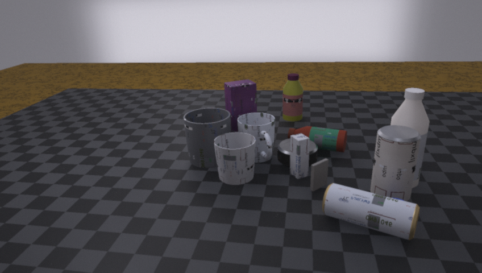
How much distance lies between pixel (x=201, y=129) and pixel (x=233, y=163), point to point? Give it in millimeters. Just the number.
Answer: 105
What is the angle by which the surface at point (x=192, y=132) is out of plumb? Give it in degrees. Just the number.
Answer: 1
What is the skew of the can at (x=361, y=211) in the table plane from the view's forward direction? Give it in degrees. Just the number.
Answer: 57
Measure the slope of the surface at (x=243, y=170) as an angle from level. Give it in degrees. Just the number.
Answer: 85
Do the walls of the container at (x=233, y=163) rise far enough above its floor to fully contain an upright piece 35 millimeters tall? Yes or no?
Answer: Yes
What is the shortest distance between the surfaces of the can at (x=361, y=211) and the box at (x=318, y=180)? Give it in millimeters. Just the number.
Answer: 49
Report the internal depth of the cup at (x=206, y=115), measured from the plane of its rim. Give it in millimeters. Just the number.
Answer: 99
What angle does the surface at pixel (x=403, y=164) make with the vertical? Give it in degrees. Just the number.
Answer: 0
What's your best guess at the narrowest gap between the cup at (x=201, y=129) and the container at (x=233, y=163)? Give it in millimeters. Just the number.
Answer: 13
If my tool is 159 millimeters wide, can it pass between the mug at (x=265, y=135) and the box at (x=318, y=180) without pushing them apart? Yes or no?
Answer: No
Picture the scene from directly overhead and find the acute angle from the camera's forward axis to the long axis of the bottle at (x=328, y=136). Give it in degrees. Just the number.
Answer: 65
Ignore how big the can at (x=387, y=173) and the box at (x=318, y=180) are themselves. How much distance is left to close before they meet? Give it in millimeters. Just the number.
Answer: 77
